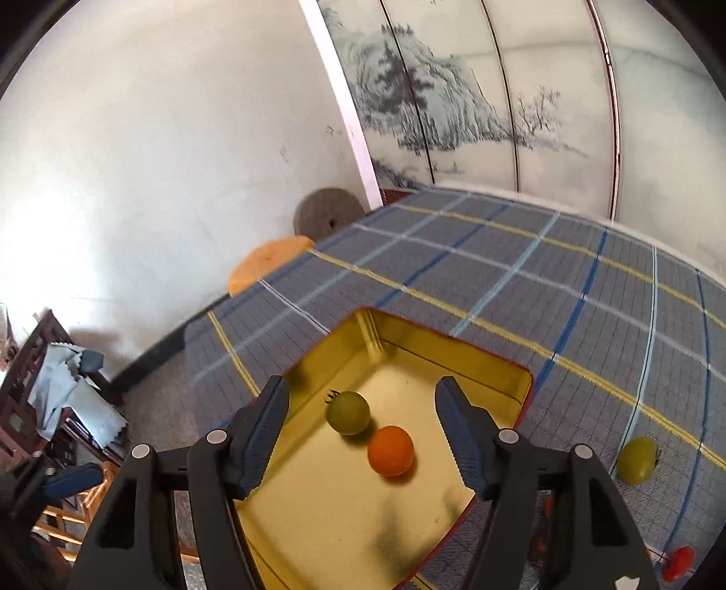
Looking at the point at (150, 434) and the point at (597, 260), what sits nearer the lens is the point at (597, 260).
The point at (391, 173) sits 1593 millimetres from the camera.
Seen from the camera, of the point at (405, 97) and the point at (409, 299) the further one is the point at (405, 97).
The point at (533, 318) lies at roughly 259 millimetres from the camera.
